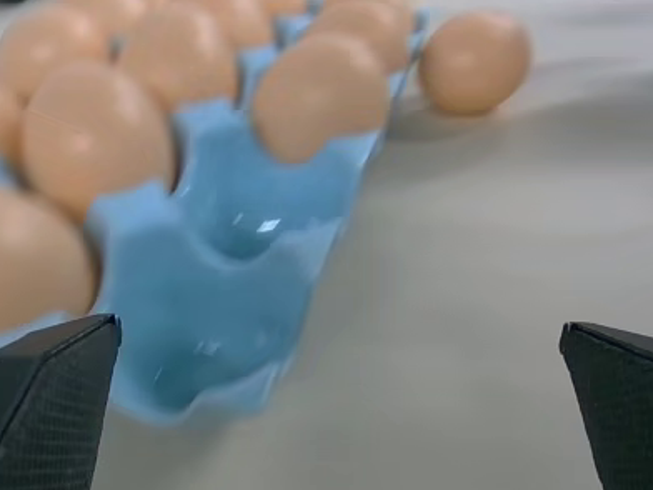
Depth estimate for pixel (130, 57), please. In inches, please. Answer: About 8.1 in.
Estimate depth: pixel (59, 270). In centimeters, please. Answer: About 14.0 cm.
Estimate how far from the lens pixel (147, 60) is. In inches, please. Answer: About 8.0 in.
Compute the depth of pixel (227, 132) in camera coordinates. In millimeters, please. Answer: About 191 mm.
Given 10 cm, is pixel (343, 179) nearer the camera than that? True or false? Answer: False.
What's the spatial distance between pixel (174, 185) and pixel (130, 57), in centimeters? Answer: About 5.1 cm.
